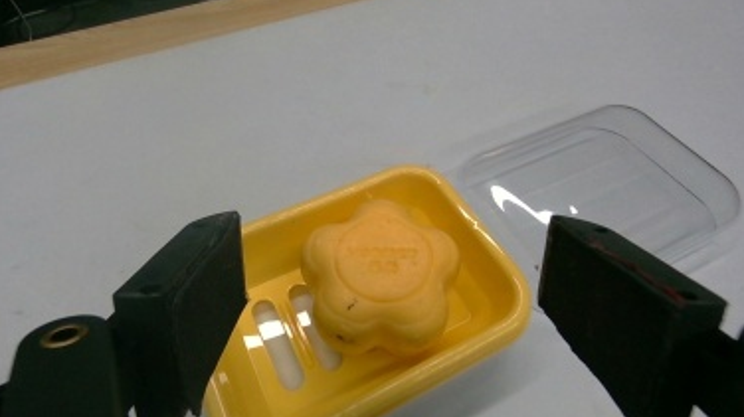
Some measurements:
- To put the yellow tray at (283,410) at the yellow flower-shaped soap, which way in the frame must it move? Answer with up or down.
- Up
- Is the yellow flower-shaped soap narrow enough to be grasped by fingers that can open only to 1 inch? Return a boolean.
- False
